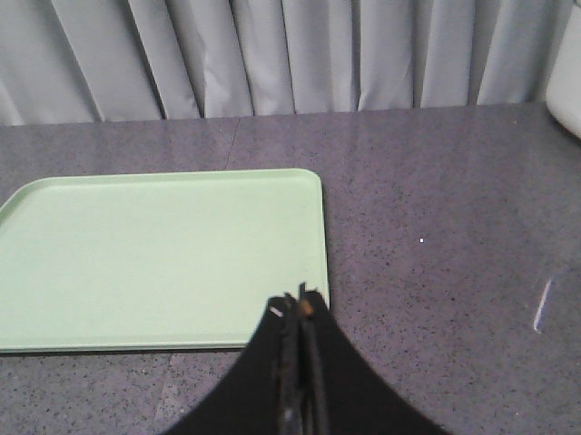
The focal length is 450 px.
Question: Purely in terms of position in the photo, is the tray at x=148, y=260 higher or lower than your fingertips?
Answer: higher

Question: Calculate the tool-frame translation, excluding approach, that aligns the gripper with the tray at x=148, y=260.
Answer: left 5.6 in, then down 5.3 in

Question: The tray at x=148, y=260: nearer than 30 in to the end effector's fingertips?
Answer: yes

